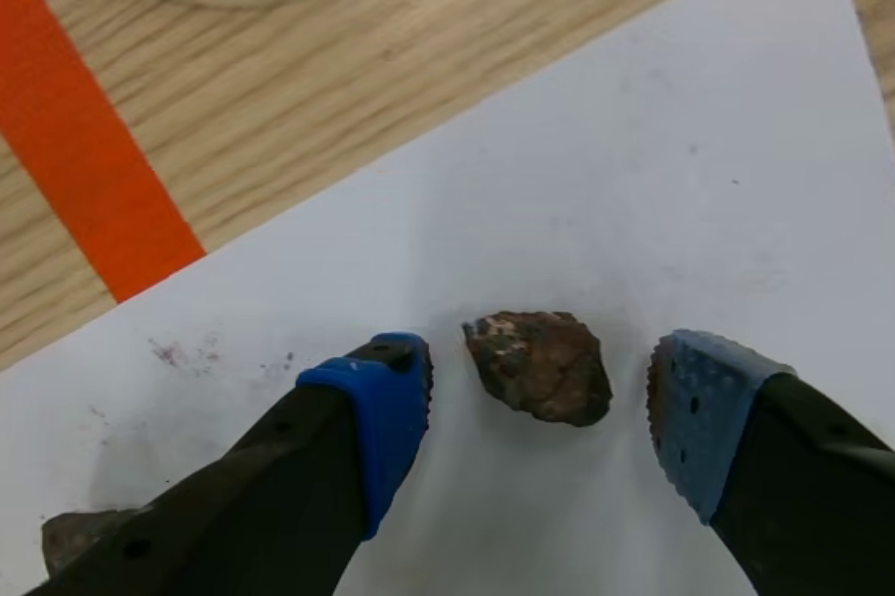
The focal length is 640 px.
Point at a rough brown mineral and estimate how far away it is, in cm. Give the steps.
Location: (538, 366)
Edge pixels: (475, 366), (605, 370)
Size in the image = sqrt((605 - 475)^2 + (370 - 366)^2) = 130 px
True size ≈ 2.2 cm
Distance from the camera = focal length * true size / size in the image = 640 * 2.2 / 130 = 10.8 cm
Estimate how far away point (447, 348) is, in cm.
12.3
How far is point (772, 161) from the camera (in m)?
0.113
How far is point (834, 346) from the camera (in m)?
0.123
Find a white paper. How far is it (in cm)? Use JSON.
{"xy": [661, 174], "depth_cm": 11.4}
